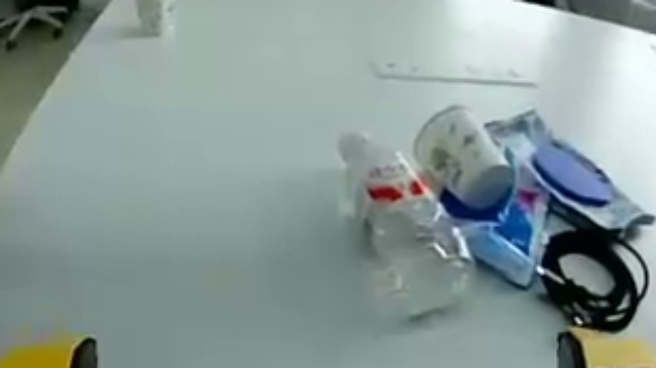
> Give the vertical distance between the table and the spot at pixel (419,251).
approx. 29 mm
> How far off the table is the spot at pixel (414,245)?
approx. 31 mm
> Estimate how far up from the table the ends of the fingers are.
approx. 143 mm
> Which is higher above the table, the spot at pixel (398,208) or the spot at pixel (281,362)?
the spot at pixel (398,208)
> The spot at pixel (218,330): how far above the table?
approx. 0 mm
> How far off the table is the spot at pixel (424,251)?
approx. 31 mm
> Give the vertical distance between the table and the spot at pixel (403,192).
approx. 54 mm
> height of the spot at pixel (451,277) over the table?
approx. 21 mm
